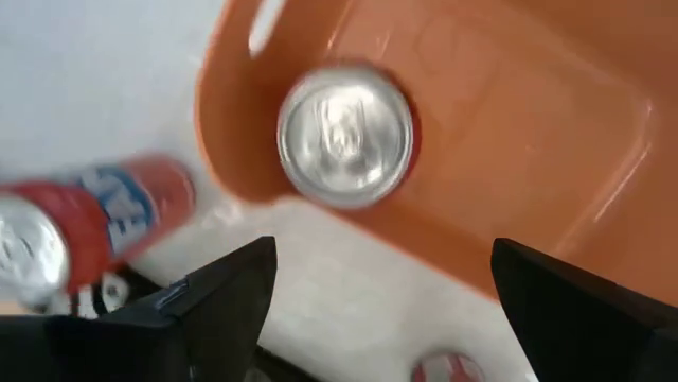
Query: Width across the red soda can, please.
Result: 58 mm.
